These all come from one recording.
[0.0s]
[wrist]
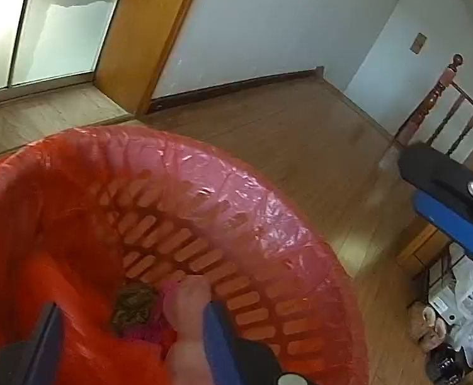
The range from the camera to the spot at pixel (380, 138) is 347 cm.
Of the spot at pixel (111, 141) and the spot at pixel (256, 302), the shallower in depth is the spot at pixel (111, 141).
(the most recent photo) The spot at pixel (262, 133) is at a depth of 214 cm.
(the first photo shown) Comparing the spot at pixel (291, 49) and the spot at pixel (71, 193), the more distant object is the spot at pixel (291, 49).
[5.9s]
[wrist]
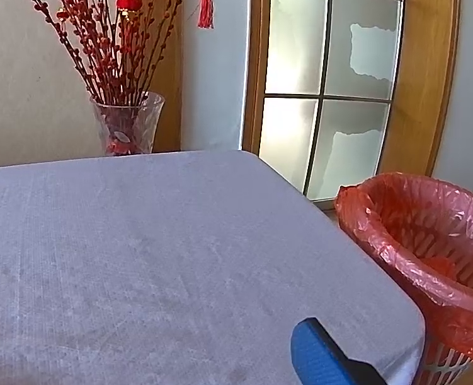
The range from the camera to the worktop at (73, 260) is 30 cm.
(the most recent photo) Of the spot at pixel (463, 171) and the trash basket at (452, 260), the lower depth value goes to the trash basket at (452, 260).
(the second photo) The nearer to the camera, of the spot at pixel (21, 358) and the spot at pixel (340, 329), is the spot at pixel (21, 358).
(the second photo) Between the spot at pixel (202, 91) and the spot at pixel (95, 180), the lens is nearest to the spot at pixel (95, 180).
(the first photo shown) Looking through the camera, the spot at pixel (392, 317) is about 156 cm away.
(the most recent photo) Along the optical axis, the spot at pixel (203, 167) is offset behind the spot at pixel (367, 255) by 12 cm.
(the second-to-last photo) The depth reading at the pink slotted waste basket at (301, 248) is 32 cm.
